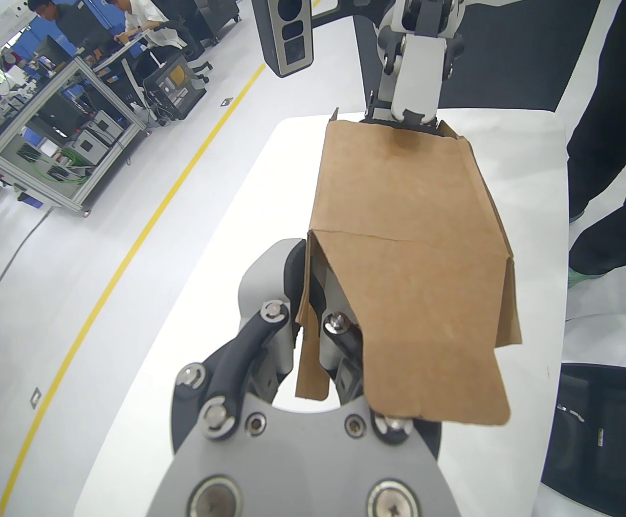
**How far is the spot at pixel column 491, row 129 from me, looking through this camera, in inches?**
15.3

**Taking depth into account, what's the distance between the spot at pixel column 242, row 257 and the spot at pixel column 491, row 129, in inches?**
20.2

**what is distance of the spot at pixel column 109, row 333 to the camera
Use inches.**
58.0

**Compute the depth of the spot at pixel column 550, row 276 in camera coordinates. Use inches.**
10.8

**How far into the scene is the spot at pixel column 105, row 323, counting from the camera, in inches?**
60.0

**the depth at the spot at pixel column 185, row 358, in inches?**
16.4

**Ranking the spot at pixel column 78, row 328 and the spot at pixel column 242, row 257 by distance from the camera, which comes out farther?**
spot at pixel column 78, row 328

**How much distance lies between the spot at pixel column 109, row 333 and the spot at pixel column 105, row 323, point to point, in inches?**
4.0

